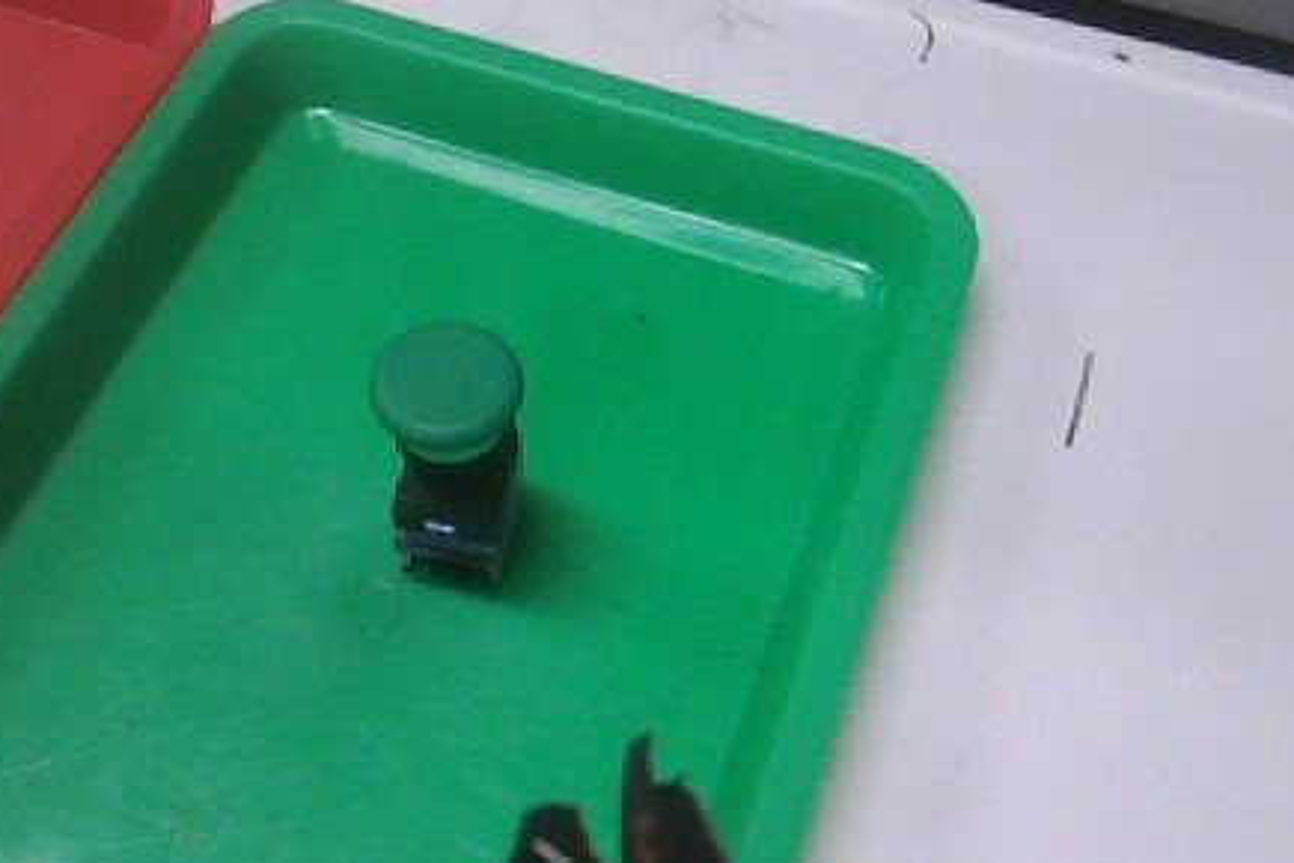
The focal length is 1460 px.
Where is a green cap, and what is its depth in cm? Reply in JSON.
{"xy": [450, 382], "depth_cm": 35.4}
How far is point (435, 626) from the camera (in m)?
0.403
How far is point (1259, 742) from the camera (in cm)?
39.3
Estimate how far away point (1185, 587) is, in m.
0.417
